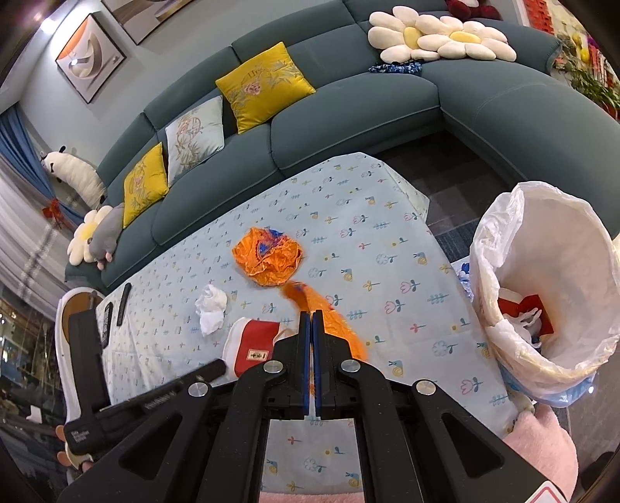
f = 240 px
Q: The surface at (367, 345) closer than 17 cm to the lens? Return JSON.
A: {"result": false}
